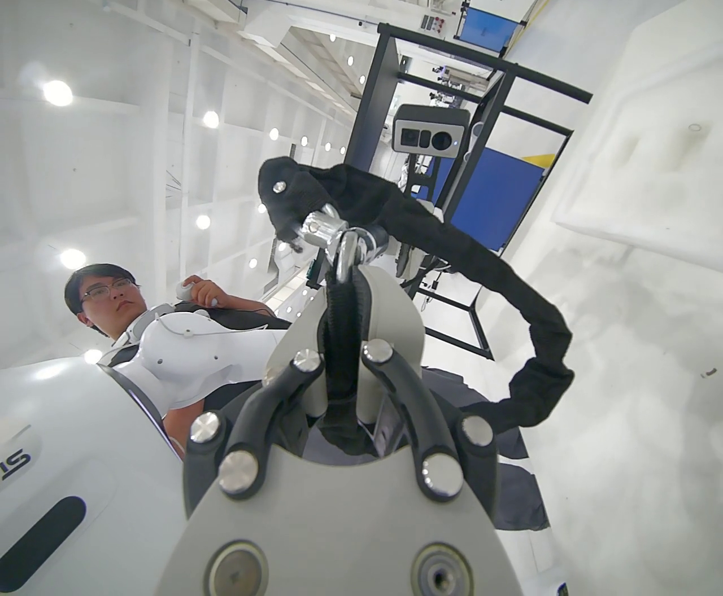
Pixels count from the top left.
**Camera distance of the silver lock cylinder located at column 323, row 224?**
12.4 cm

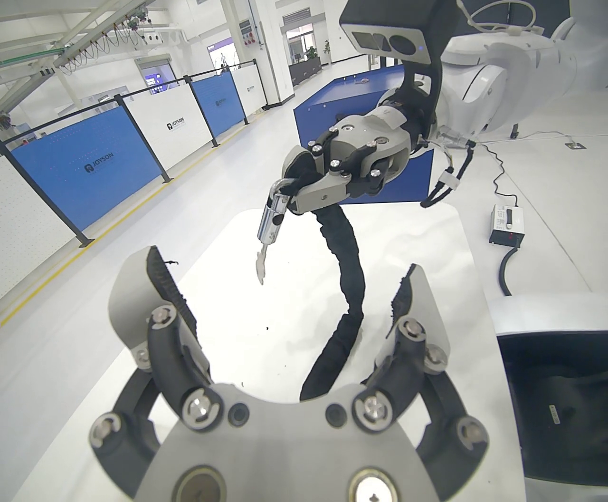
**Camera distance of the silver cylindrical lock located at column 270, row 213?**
19.0 cm

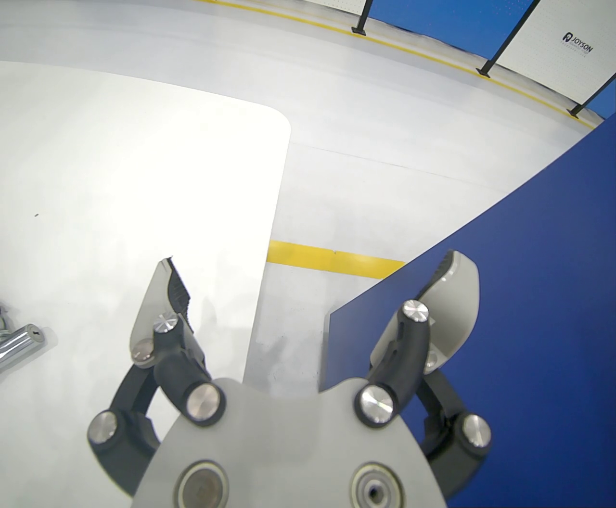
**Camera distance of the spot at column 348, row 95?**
155.0 cm

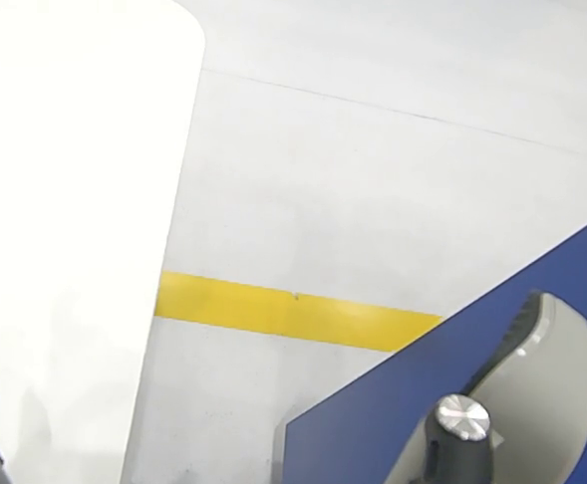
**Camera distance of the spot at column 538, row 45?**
180.6 cm

